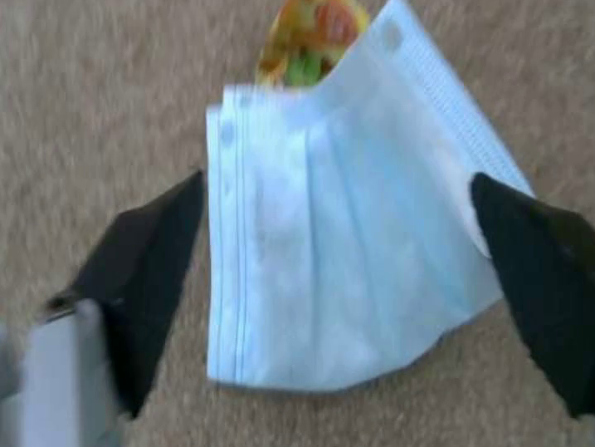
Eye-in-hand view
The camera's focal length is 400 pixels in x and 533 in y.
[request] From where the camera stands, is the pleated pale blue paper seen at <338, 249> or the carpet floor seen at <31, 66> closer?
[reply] The pleated pale blue paper
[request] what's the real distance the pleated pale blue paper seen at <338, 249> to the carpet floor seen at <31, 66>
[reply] 17.2cm
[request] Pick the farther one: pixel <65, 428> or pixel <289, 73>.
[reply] Pixel <289, 73>
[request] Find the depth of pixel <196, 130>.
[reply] 18.0cm
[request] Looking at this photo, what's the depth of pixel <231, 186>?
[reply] 16.9cm
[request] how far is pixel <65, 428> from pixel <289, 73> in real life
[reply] 13.2cm
